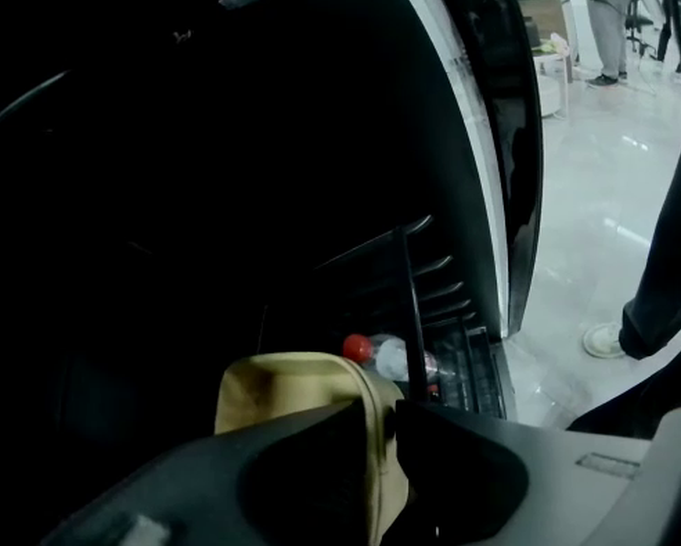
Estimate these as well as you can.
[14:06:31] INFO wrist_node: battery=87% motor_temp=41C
Tell me the distance from the viewpoint to the red cap at (355, 348). I need it in metres.
The red cap at (355, 348) sits about 0.235 meters away.
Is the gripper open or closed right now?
Closed on a yellowish container's rim
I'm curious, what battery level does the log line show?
The log line shows a battery level of 87%.
Which is closer to where the photo was taken from, the surface at (498, 221) or the surface at (460, 338)?
That would be the surface at (498, 221).
Which is the more faraway one, the surface at (552, 410) or the surface at (457, 273)?
The surface at (552, 410) lies farther out.
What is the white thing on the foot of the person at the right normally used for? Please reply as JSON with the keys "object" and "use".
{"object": "shoe", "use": "protecting the foot while walking"}
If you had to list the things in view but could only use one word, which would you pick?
Bottle
